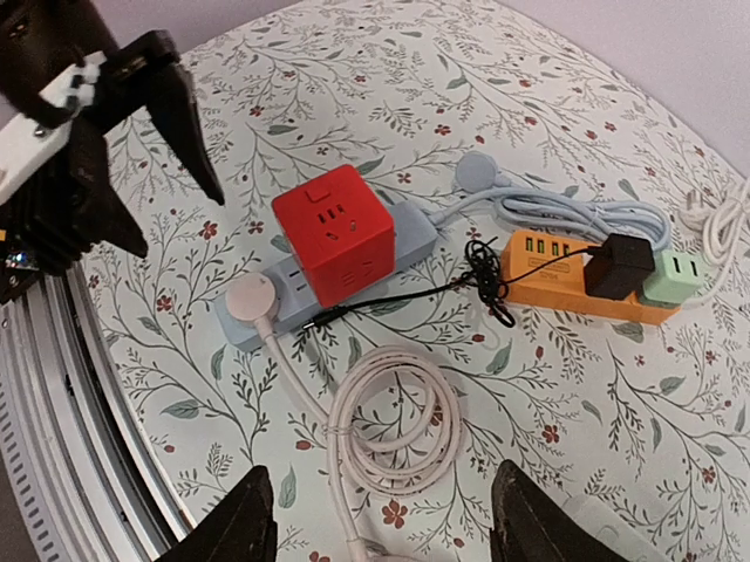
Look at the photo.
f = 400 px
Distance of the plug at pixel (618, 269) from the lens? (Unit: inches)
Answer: approximately 9.1 in
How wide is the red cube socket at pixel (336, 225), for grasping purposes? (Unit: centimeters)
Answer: approximately 5.9 cm
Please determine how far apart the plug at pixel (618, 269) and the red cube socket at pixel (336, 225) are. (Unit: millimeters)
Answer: approximately 184 mm
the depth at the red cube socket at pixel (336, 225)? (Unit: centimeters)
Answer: approximately 23.1 cm
